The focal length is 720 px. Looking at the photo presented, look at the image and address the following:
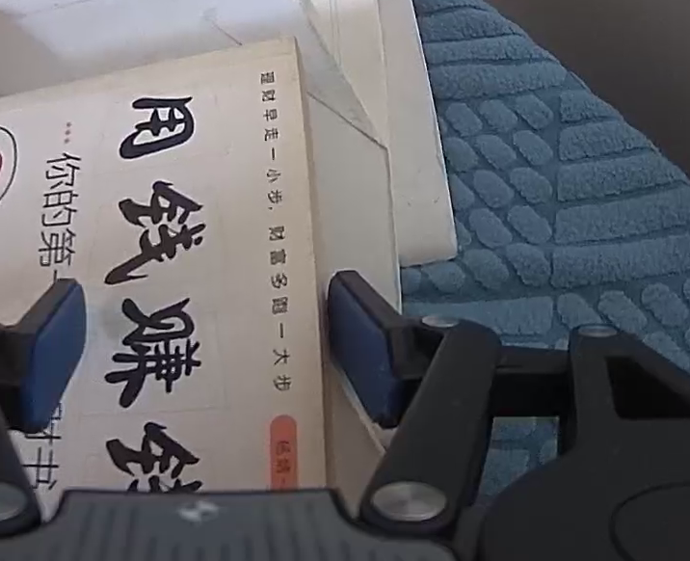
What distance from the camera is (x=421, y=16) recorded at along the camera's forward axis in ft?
0.703

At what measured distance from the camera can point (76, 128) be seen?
185 millimetres

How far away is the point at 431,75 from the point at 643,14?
0.159 meters

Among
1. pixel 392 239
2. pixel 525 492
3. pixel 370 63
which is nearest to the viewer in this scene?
pixel 525 492

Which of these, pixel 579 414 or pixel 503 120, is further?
pixel 503 120

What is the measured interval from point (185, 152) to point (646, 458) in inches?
5.48

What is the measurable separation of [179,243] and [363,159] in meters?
0.054

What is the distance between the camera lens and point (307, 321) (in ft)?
0.508

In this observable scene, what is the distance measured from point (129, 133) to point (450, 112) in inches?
3.52

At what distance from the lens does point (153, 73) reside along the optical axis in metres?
0.188

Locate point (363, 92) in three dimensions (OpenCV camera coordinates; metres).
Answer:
(0.006, -0.053, 0.198)

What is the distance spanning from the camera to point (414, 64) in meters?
0.200

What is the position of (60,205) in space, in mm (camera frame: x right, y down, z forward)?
(-74, -18, 176)

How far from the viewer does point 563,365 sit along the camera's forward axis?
96 mm

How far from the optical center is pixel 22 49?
0.238 metres

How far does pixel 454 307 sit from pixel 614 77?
239mm

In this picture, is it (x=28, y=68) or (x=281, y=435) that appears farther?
(x=28, y=68)

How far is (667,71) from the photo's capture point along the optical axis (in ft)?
1.005

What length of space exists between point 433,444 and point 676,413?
0.107 ft

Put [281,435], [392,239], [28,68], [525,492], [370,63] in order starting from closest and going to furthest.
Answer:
[525,492] < [281,435] < [392,239] < [370,63] < [28,68]

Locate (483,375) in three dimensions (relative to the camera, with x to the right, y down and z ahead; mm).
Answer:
(18, 12, 90)

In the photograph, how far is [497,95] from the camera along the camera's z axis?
0.646ft

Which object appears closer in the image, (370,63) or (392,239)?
(392,239)
